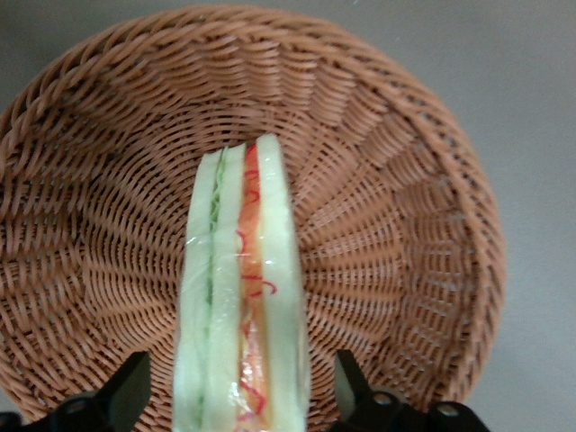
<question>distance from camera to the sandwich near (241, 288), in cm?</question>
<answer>14.5 cm.</answer>
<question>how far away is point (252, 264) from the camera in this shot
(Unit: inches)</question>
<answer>5.9 in.</answer>
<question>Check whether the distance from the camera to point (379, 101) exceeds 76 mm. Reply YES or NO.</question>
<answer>YES.</answer>
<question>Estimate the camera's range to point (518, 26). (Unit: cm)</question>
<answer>20.9 cm.</answer>
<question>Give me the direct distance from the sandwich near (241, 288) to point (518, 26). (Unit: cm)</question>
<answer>22.3 cm.</answer>
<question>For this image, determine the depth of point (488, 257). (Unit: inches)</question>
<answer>7.0 in.</answer>
